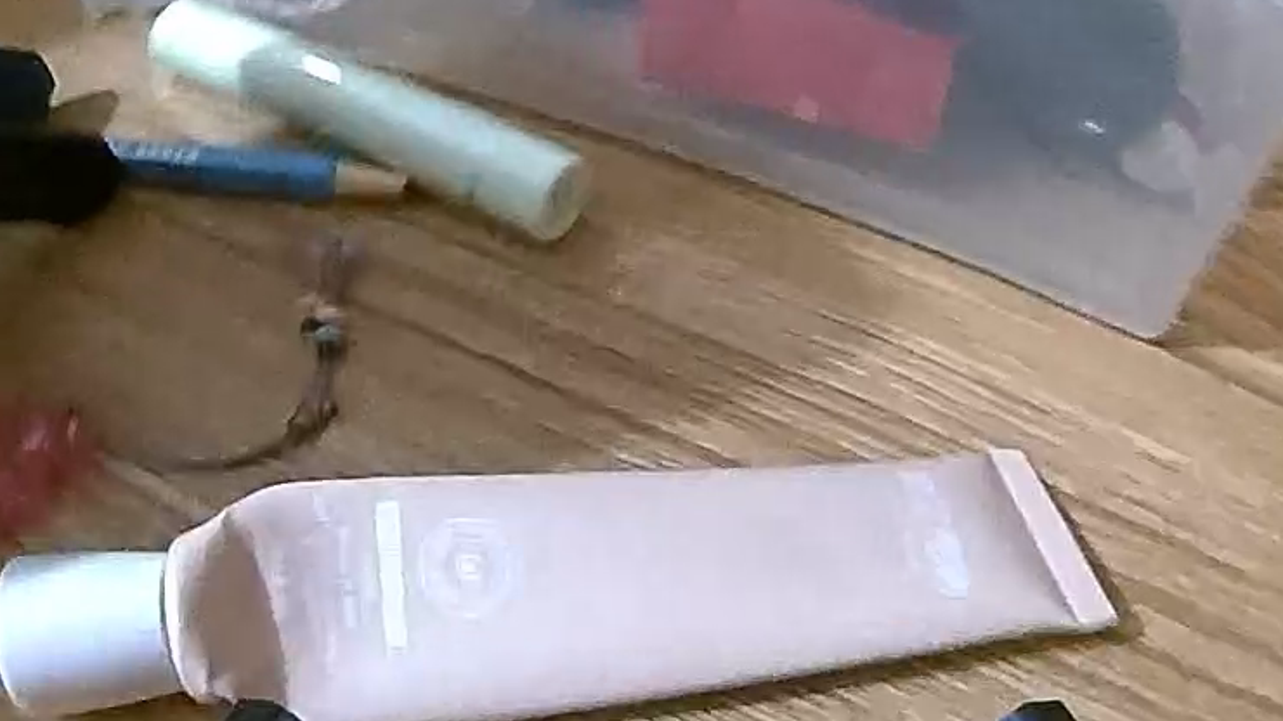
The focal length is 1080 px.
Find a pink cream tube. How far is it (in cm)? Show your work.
Location: (387, 607)
Endpoints: (545, 475), (557, 714)
Size in the image = √((557 - 545)² + (714 - 475)²) = 239 px
True size ≈ 3.0 cm
Depth = focal length × true size / size in the image = 1080 × 3.0 / 239 = 13.6 cm
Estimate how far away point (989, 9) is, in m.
0.14
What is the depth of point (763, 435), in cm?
15.9
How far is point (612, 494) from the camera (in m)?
0.14
